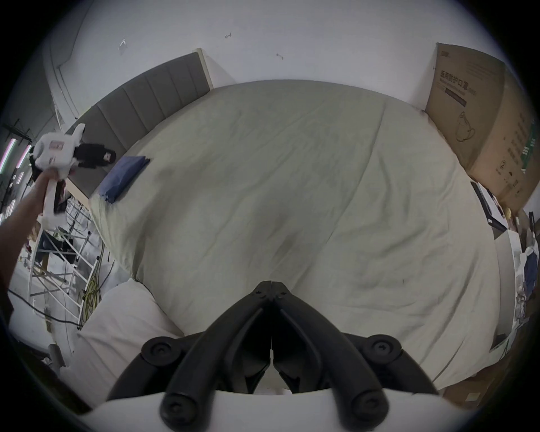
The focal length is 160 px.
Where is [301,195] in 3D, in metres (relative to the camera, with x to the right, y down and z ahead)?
(0.052, -0.034, 0.258)

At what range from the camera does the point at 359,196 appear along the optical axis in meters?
0.243

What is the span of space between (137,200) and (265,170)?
0.345 meters

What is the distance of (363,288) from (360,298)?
1.3cm

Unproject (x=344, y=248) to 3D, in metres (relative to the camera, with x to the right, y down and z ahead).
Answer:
(0.103, 0.044, 0.203)

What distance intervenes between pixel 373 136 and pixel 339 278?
0.376 meters

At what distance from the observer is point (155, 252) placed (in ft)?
0.789

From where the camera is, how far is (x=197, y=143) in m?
0.415

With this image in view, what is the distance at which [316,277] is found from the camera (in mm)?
189

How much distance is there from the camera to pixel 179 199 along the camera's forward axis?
0.975 ft

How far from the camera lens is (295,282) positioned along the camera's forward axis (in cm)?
19.0

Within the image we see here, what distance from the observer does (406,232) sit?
0.646 ft

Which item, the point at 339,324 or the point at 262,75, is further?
the point at 262,75

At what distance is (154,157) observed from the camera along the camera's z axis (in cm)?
43.5

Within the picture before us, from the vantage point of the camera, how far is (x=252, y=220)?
24.6 centimetres

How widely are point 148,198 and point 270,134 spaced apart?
1.145ft

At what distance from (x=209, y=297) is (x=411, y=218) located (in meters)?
0.346

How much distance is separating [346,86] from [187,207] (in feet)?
3.199

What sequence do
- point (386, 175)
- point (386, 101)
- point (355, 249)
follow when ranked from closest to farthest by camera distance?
1. point (355, 249)
2. point (386, 175)
3. point (386, 101)

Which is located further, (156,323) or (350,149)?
(350,149)

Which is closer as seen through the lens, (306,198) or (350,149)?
(306,198)

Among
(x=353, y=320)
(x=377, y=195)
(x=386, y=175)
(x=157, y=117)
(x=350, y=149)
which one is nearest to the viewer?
(x=353, y=320)

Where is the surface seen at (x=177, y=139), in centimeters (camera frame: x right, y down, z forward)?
(-32.8, -27.4, 46.9)
